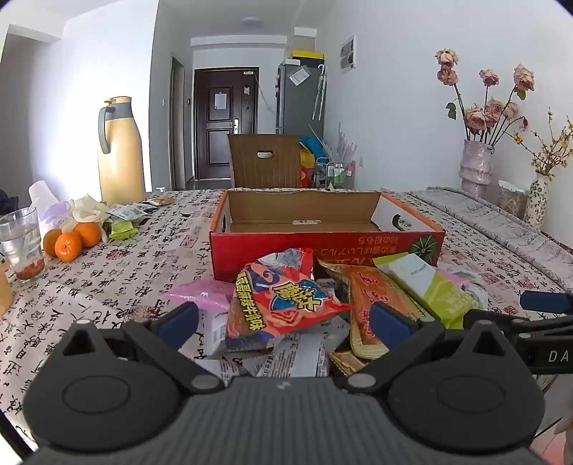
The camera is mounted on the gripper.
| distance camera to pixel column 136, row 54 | 2010 mm |
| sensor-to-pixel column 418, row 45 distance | 1084 mm |
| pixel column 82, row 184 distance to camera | 2417 mm |
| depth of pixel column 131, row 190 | 644 mm |
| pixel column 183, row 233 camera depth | 481 mm |
